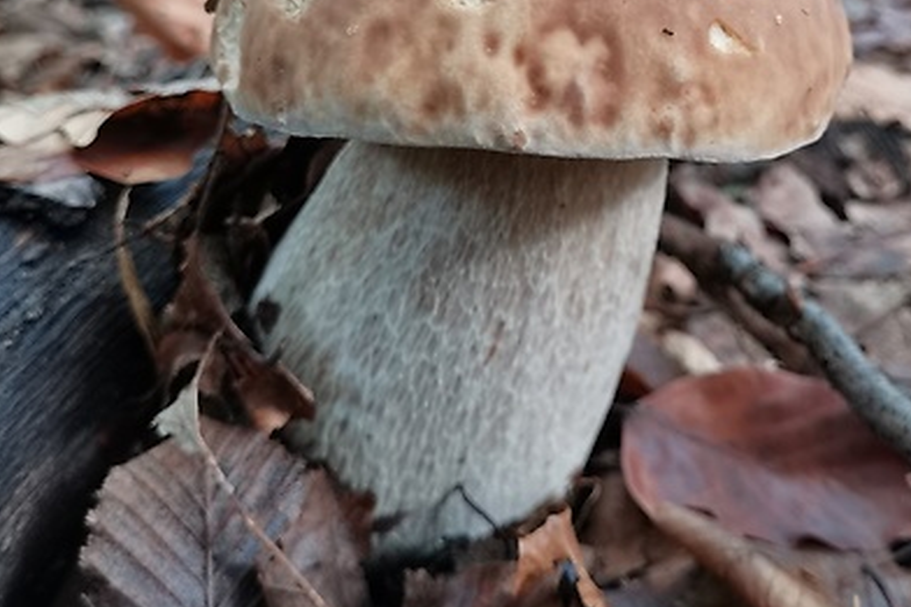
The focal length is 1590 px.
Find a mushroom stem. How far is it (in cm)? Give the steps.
Location: (458, 324)
Edges: (361, 487), (561, 161)
Apparent size = sqrt((561 - 361)^2 + (487 - 161)^2) = 382 px
True size ≈ 7.2 cm
Distance from the camera = focal length * true size / apparent size = 1590 * 7.2 / 382 = 30.0 cm
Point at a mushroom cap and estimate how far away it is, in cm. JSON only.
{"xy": [535, 1], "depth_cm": 24.3}
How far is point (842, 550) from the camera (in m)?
0.311
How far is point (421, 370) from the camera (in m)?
0.297
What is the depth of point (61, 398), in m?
0.282
